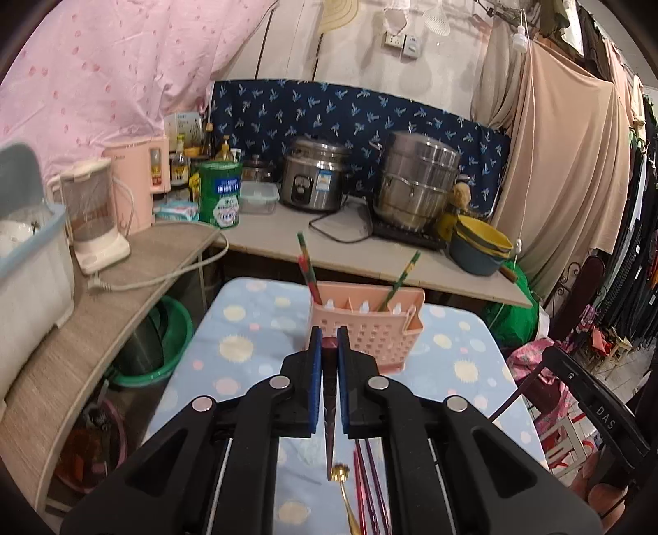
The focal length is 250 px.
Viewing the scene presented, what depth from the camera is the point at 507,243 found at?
74.5cm

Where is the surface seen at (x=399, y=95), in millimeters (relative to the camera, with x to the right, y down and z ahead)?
(338, -823, 976)

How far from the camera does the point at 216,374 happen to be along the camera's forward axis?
357 millimetres

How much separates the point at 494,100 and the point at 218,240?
4.401 feet

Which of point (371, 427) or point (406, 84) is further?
point (406, 84)

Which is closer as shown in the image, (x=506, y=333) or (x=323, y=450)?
(x=323, y=450)

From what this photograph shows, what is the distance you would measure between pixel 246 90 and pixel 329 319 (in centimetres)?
111.1

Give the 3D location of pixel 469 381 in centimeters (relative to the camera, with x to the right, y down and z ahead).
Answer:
(28.2, 23.0, 41.5)

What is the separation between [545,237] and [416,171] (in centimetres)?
91.1

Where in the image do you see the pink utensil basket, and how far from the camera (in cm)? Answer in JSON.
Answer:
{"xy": [367, 325], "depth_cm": 34.9}

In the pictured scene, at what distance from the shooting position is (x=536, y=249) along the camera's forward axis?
103.0 centimetres

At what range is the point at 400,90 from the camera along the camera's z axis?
964mm

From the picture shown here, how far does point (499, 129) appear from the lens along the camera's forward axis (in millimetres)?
906

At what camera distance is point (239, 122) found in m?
1.00

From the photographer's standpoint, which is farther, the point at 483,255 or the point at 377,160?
the point at 377,160

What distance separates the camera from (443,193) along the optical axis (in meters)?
0.76

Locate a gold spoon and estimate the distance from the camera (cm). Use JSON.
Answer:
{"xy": [339, 473], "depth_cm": 24.9}

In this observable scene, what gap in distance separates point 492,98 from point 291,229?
1156mm

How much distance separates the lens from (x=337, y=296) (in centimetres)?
39.6
